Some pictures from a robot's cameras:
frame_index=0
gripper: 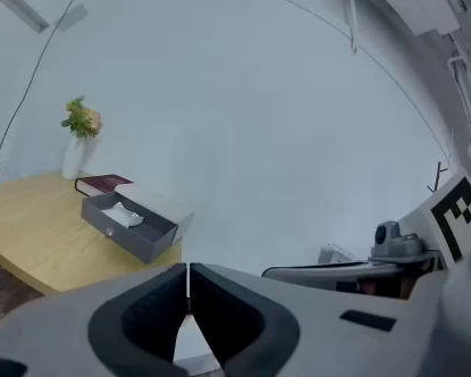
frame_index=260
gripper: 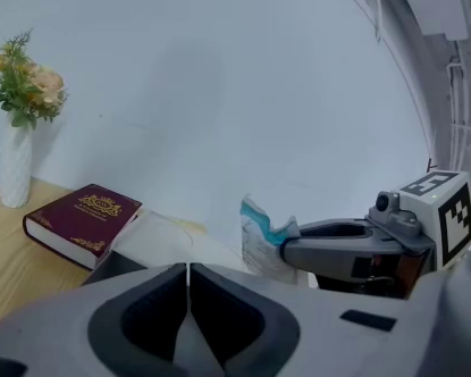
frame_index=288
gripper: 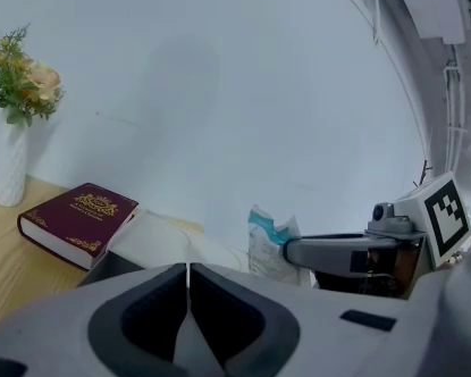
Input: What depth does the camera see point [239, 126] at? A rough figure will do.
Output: 49 centimetres
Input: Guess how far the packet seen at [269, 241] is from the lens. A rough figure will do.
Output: 18 centimetres
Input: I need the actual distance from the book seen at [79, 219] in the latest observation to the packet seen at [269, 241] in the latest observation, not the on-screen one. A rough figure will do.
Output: 30 centimetres
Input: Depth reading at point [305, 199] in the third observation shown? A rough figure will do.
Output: 70 centimetres
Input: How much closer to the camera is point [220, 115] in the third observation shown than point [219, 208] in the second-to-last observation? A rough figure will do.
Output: 8 centimetres
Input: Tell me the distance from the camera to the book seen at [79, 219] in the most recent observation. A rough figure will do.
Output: 21 centimetres
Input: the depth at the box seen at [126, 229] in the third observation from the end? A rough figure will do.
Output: 31 centimetres
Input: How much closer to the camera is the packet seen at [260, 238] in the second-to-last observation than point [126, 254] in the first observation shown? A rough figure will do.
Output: 14 centimetres
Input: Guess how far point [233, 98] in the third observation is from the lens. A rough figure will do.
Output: 46 centimetres
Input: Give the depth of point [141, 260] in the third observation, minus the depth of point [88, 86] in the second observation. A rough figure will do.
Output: -9 centimetres
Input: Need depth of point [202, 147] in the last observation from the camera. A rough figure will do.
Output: 46 centimetres
